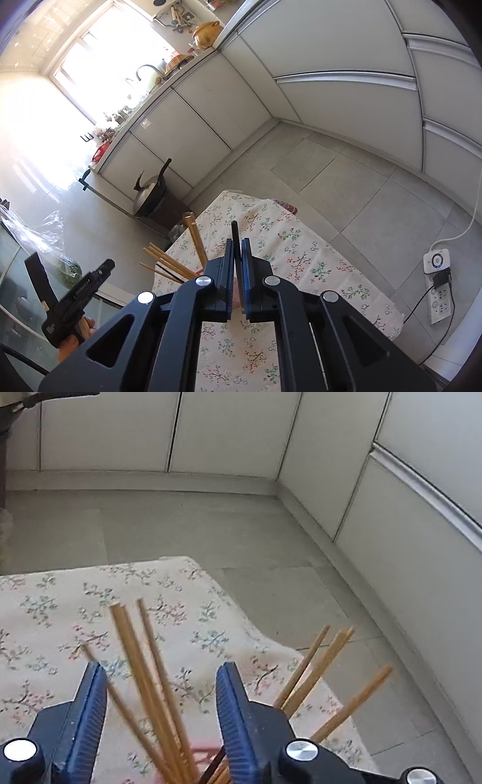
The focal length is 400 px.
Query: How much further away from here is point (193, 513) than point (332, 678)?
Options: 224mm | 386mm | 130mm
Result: 386mm
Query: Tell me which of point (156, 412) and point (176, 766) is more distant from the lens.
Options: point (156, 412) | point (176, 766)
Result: point (156, 412)
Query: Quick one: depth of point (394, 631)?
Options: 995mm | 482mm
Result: 995mm
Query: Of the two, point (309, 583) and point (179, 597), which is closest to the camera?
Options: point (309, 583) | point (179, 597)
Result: point (179, 597)
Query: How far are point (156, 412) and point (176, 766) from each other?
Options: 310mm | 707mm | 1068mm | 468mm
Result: 1068mm
